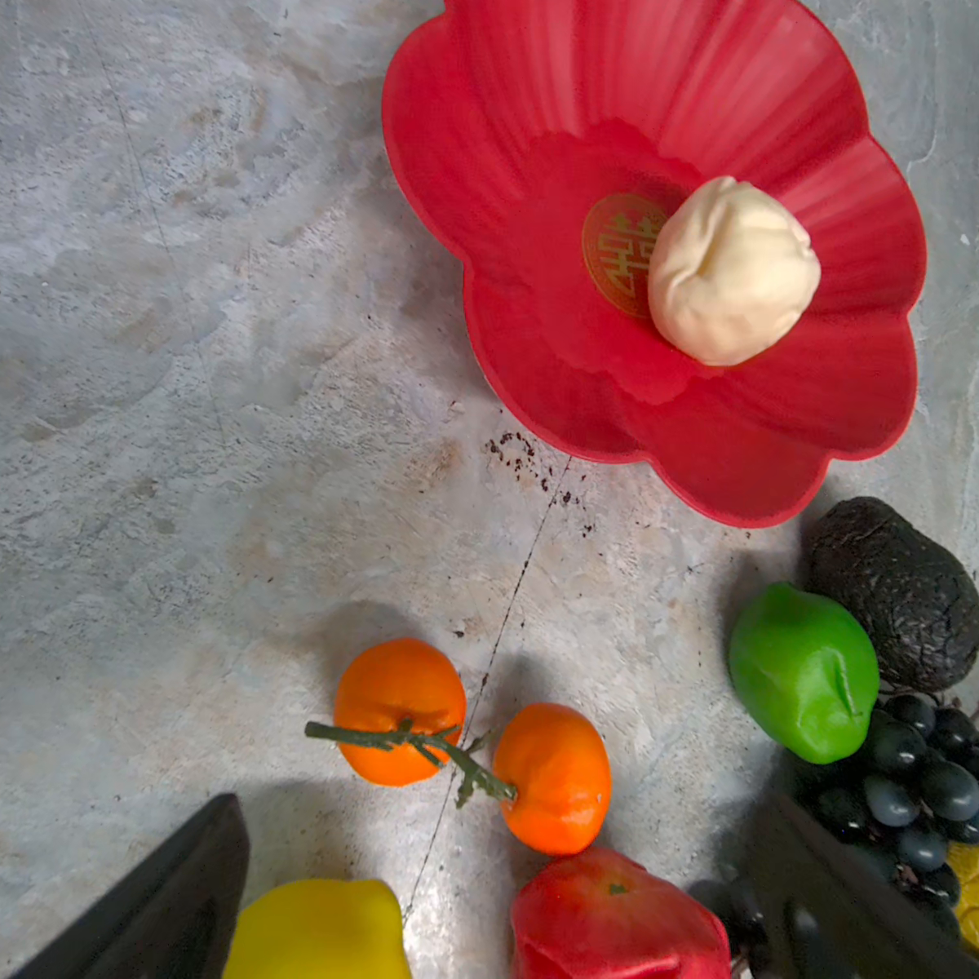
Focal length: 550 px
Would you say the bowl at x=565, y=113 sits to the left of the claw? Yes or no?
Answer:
No
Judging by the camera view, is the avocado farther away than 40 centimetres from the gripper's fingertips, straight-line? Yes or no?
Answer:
No
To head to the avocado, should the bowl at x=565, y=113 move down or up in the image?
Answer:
Down
